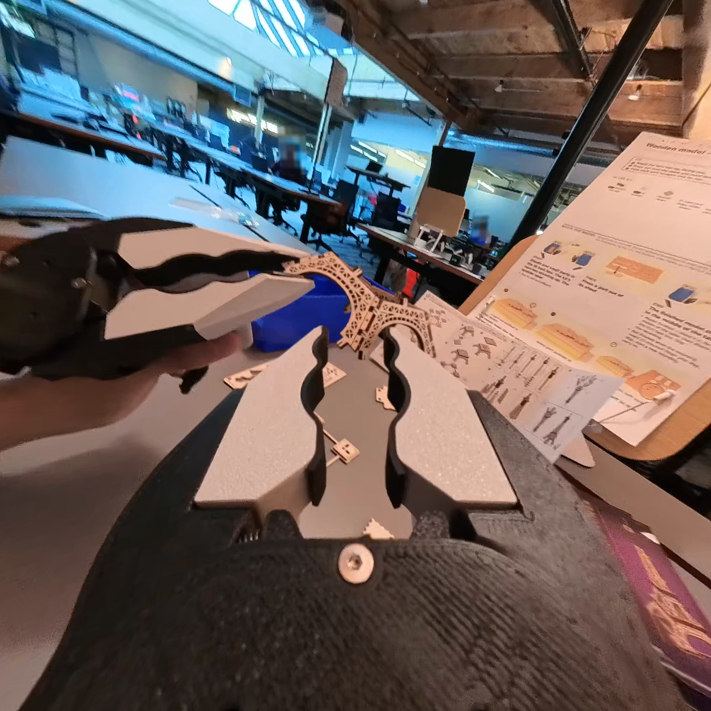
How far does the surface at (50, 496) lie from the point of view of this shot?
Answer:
0.22 metres.
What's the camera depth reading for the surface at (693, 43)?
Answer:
2.46 metres.
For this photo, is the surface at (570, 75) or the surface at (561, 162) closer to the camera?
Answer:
The surface at (561, 162).
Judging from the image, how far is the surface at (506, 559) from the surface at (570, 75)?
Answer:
6.52 metres.
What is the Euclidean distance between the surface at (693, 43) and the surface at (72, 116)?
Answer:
5.00 metres.
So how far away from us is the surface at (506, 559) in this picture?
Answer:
0.05 metres.
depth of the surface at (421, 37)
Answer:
4.83 metres.
